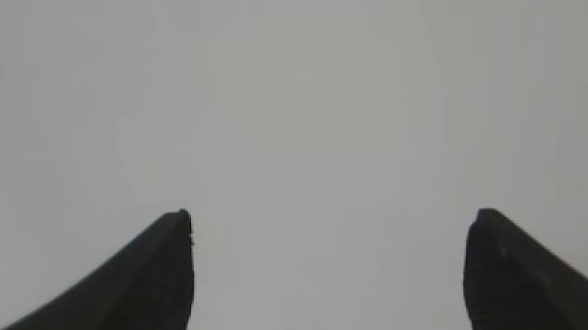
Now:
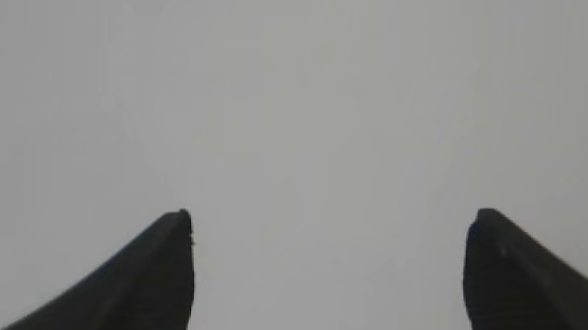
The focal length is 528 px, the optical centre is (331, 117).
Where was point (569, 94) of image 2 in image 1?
out of view
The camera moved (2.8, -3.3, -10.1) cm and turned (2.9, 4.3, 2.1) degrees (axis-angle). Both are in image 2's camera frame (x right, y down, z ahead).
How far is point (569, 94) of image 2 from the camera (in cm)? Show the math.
In image 1: out of view, so can't triangulate
Depth by eye ≈ 42.2 cm
